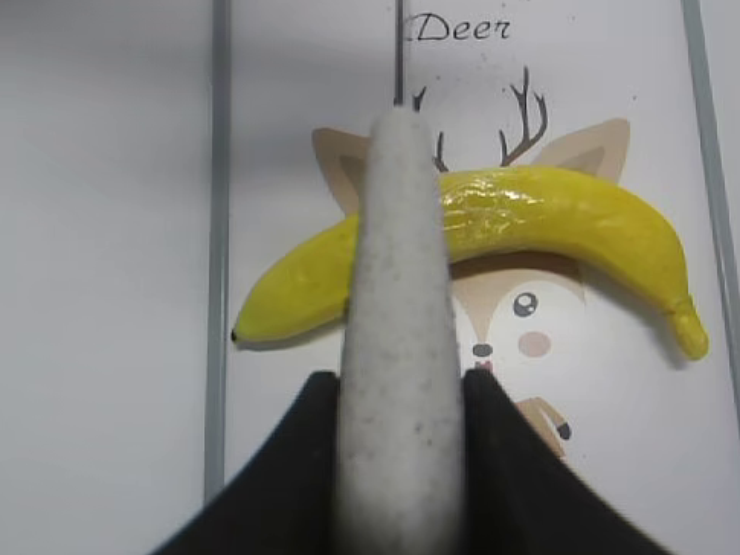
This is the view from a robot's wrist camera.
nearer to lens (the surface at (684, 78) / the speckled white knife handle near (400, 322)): The speckled white knife handle near (400, 322)
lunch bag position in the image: No lunch bag visible
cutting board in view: Y
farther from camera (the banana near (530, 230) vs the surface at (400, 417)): The banana near (530, 230)
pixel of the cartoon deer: (530, 307)
